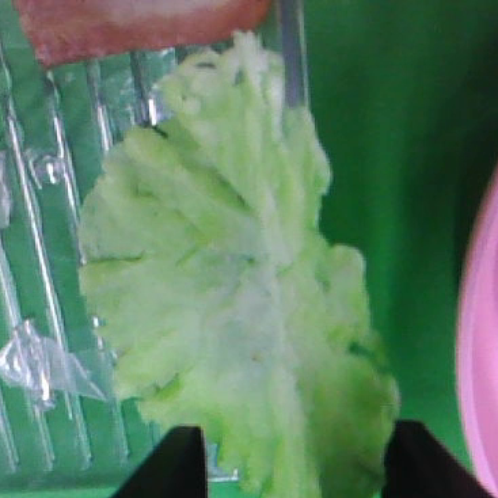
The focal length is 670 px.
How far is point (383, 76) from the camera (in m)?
0.158
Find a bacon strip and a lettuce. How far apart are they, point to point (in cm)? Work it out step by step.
Bacon strip: pixel (68, 30), depth ~ 15.3 cm
Lettuce: pixel (231, 311), depth ~ 16.2 cm
Offset in the image plane ~ 7.3 cm
Depth offset = 16.2 - 15.3 = 0.9 cm
Distance = sqrt(offset in the image plane**2 + depth offset**2) = sqrt(7.3**2 + 0.9**2) = 7.4 cm
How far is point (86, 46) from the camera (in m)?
0.154
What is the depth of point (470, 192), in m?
0.166
